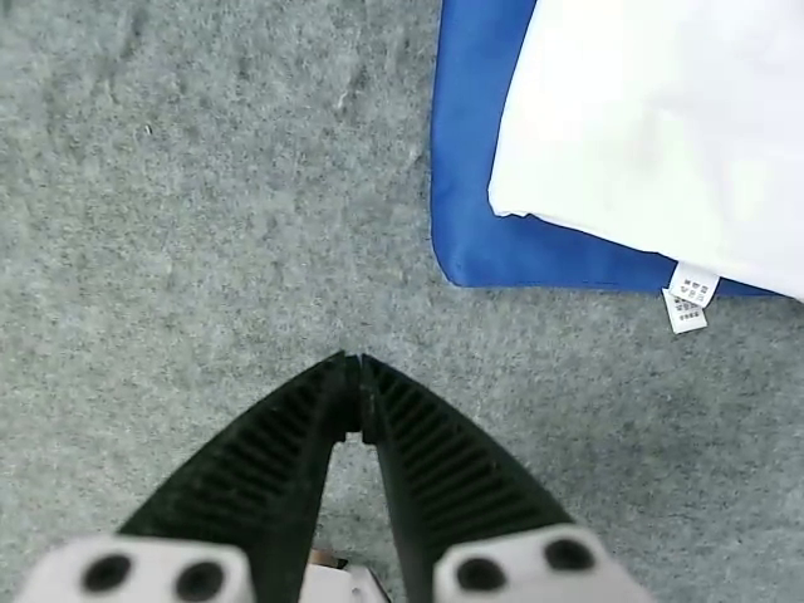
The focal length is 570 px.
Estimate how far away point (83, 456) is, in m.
0.274
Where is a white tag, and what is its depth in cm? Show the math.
Position in the image: (694, 283)
Edges: (672, 276), (714, 293)
Span in the image = sqrt((714 - 672)**2 + (293 - 276)**2) = 45 px
Real span ~ 1.5 cm
Depth = focal length * real span / span in the image = 570 * 1.5 / 45 = 19.0 cm
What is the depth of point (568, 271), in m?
0.218
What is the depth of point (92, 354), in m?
0.257
